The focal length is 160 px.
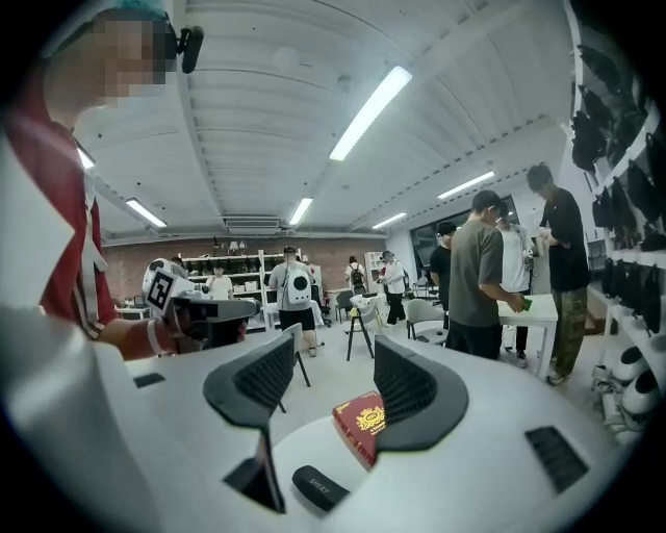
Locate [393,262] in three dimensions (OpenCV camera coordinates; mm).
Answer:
(1245, 30, 3038)

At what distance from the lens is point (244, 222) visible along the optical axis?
3509 millimetres

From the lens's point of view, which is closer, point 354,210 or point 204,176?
point 204,176

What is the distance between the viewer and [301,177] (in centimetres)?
248.6

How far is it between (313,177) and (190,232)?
12.438 feet

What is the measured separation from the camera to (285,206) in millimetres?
3487

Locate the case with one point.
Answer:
(319, 487)

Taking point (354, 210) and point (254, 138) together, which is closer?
point (254, 138)

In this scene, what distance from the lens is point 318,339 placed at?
2767 millimetres

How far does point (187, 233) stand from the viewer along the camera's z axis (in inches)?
134.56

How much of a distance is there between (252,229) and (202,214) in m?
1.266

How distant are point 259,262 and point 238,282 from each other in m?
0.742

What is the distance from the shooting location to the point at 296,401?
119.8 cm

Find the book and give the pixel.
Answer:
[361, 425]

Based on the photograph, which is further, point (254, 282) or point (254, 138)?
point (254, 282)

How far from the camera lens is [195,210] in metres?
2.681

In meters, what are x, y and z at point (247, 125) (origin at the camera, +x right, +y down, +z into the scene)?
(-0.958, -1.535, 1.310)

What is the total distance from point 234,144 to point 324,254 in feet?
12.650

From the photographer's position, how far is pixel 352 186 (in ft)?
9.700
